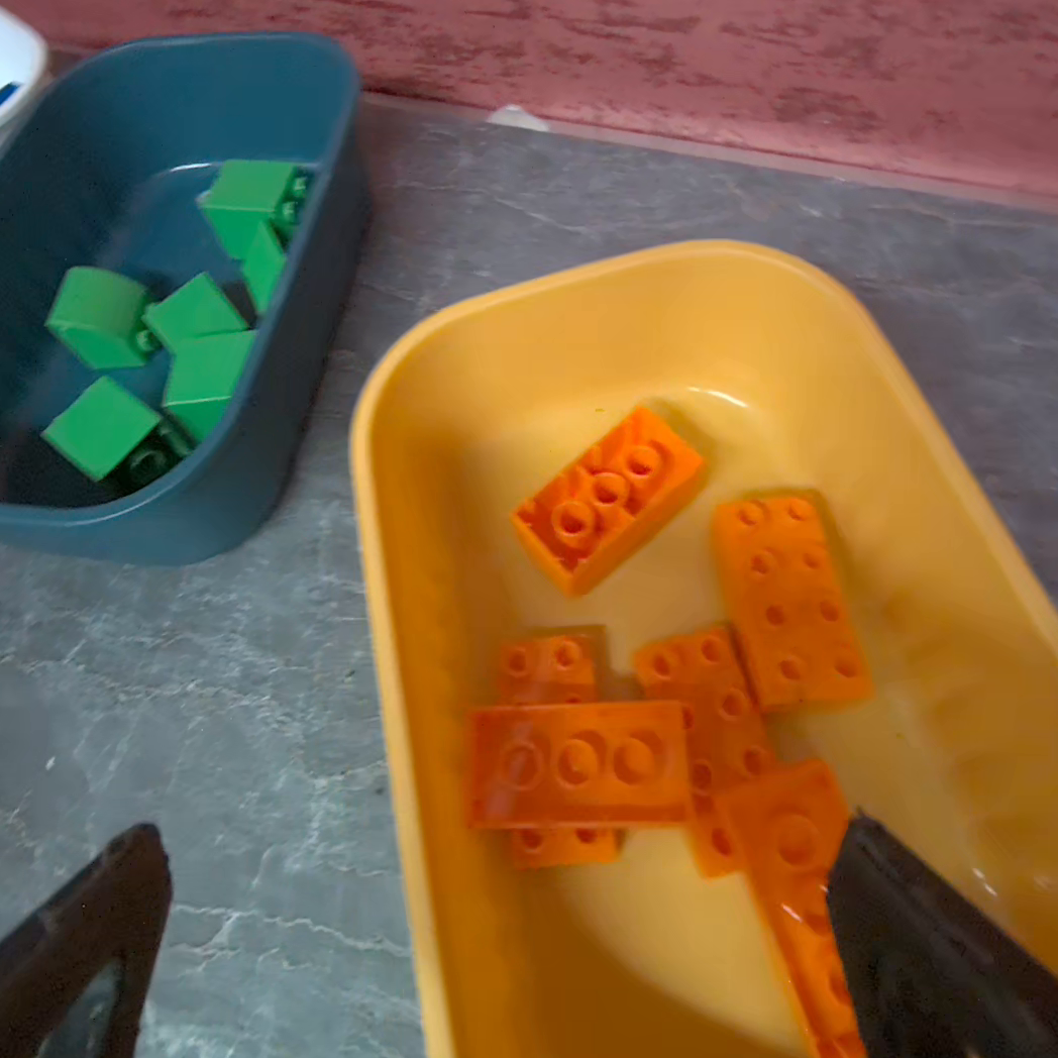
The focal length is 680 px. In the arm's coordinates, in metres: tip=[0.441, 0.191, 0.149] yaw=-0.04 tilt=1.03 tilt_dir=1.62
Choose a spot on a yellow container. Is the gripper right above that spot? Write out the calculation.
Yellow container: at (598, 978)
Spot straight below the gripper: (547, 899)
Gap right in the image ~ 0.013 m
Gap up in the image ~ -0.019 m
Image right, in the arm's axes = (cos(yaw), sin(yaw)) = (cos(-0.04), sin(-0.04)) = (0.999, -0.040)
Image up, in the arm's axes = (-sin(yaw), cos(yaw)) = (0.040, 0.999)
Move = gap right * image right + gap up * image up = 0.013 * (0.999, -0.040) + (-0.019) * (0.040, 0.999) = (0.012, -0.020) m
Goal = tip + move = (0.441, 0.191) + (0.012, -0.020) = (0.453, 0.171) m
Distance to move = sqrt(0.012**2 + (-0.020)**2) = 0.023 m
Lined up (within 0.02 m)? 0.023 >= 0.02, so no
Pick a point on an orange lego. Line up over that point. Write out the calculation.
Orange lego: at (786, 814)
Spot straight below the gripper: (547, 899)
Gap right in the image ~ 0.067 m
Gap up in the image ~ 0.018 m
Image right, in the arm's axes = (cos(yaw), sin(yaw)) = (cos(-0.04), sin(-0.04)) = (0.999, -0.040)
Image up, in the arm's axes = (-sin(yaw), cos(yaw)) = (0.040, 0.999)
Move = gap right * image right + gap up * image up = 0.067 * (0.999, -0.040) + 0.018 * (0.040, 0.999) = (0.068, 0.015) m
Goal = tip + move = (0.441, 0.191) + (0.068, 0.015) = (0.509, 0.206) m
Distance to move = sqrt(0.068**2 + 0.015**2) = 0.070 m
Already lined up (within 0.02 m)? 0.070 >= 0.02, so no
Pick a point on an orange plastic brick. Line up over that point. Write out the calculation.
Orange plastic brick: at (612, 499)
Spot straight below the gripper: (547, 899)
Gap right in the image ~ 0.030 m
Gap up in the image ~ 0.116 m
Image right, in the arm's axes = (cos(yaw), sin(yaw)) = (cos(-0.04), sin(-0.04)) = (0.999, -0.040)
Image up, in the arm's axes = (-sin(yaw), cos(yaw)) = (0.040, 0.999)
Move = gap right * image right + gap up * image up = 0.030 * (0.999, -0.040) + 0.116 * (0.040, 0.999) = (0.035, 0.115) m
Goal = tip + move = (0.441, 0.191) + (0.035, 0.115) = (0.476, 0.306) m
Distance to move = sqrt(0.035**2 + 0.115**2) = 0.120 m
Already lined up (within 0.02 m)? 0.120 >= 0.02, so no
